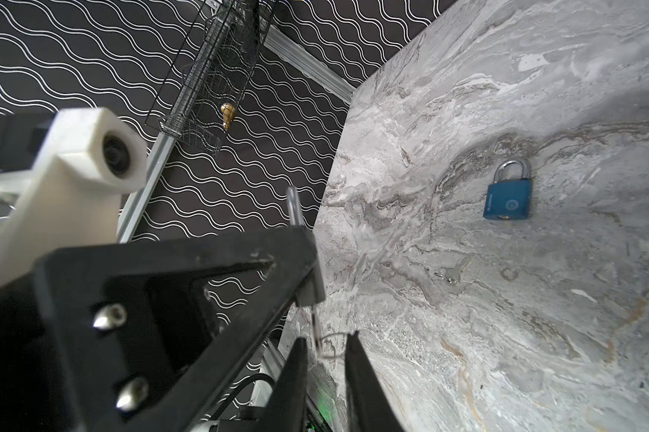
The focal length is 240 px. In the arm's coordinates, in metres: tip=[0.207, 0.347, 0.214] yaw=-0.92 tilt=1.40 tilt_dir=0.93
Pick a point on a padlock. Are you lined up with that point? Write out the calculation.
Padlock: pixel (506, 206)
Spot straight below the gripper: (323, 350)
Error right in the image ≈ 0.045 m
Error up in the image ≈ 0.138 m
Image right, in the arm's axes = (cos(yaw), sin(yaw)) = (cos(-0.92), sin(-0.92)) = (0.606, -0.796)
Image up, in the arm's axes = (-sin(yaw), cos(yaw)) = (0.796, 0.606)
Move = error right × image right + error up × image up = 0.045 × (0.606, -0.796) + 0.138 × (0.796, 0.606) = (0.137, 0.048) m
Goal = tip + move = (0.207, 0.347) + (0.137, 0.048) = (0.344, 0.395) m
Length of the move = √(0.137² + 0.048²) = 0.145 m
Lined up (within 0.02 m)? 0.145 ≥ 0.02, so no
